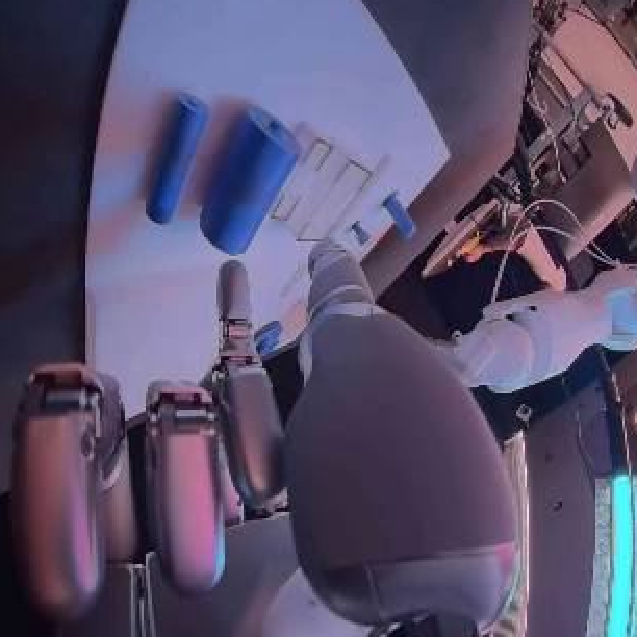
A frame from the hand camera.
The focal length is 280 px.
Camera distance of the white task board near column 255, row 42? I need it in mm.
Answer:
91 millimetres
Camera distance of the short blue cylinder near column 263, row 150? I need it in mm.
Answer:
111 millimetres
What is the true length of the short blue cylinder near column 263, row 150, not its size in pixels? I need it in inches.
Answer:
2.3 inches
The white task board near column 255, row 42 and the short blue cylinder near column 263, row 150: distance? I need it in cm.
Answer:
4.0 centimetres
